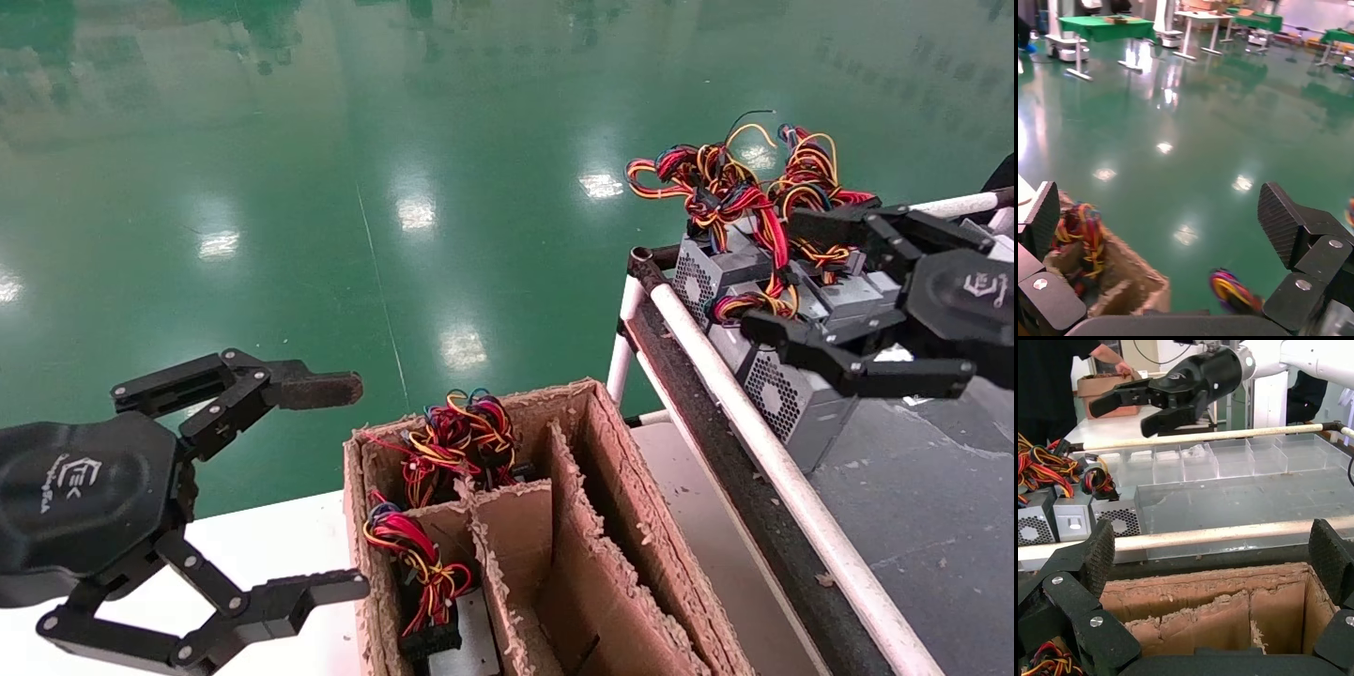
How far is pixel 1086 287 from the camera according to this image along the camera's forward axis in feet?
1.334

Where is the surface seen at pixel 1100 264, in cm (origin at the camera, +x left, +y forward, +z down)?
(12.1, 41.9, 13.7)

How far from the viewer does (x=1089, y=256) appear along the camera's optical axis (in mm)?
408

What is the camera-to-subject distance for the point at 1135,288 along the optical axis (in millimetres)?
398

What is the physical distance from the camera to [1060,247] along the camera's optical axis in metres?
0.413

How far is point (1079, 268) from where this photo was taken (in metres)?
0.423

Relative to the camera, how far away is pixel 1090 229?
397 millimetres

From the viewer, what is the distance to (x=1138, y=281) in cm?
39.4

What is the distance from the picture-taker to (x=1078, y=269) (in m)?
0.422

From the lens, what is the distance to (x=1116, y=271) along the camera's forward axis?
41.3 centimetres
